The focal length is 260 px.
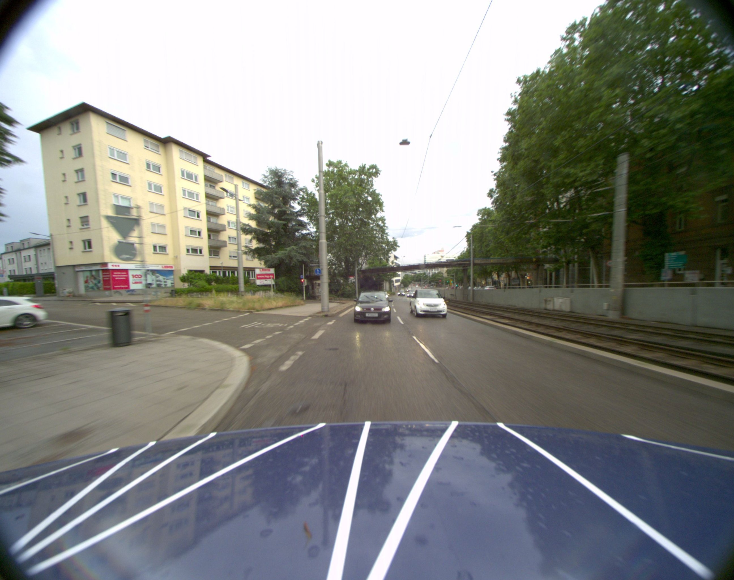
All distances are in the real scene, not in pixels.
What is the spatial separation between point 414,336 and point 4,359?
11809 mm

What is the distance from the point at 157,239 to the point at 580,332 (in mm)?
45604

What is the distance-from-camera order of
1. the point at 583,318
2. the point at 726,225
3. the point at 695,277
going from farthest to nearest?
the point at 695,277, the point at 726,225, the point at 583,318

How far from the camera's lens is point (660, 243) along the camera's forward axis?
62.4 feet

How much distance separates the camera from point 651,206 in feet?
56.3

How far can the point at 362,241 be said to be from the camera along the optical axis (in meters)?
39.6

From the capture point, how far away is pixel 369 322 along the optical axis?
12.4 m

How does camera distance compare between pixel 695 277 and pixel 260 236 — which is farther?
pixel 260 236

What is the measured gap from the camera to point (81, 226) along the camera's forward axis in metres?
31.2

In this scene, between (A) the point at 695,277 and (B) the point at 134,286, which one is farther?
(B) the point at 134,286

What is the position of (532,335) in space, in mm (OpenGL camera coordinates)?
(5934, -1554, -9341)

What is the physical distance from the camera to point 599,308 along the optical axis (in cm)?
1416

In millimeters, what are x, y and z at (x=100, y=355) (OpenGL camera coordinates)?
(-7153, -1683, -6890)

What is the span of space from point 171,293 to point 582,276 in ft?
194

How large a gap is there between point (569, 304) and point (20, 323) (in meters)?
28.3

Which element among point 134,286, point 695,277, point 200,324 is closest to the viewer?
point 200,324

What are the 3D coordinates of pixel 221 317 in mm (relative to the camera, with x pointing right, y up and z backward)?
(-8182, -1394, -14394)

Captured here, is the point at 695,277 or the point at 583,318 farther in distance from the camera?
the point at 695,277

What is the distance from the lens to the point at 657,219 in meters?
19.0

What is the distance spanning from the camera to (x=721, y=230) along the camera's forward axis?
63.3ft

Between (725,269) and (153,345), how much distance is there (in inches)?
1416

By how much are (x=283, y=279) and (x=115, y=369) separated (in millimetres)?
31392

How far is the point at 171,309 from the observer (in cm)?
1912
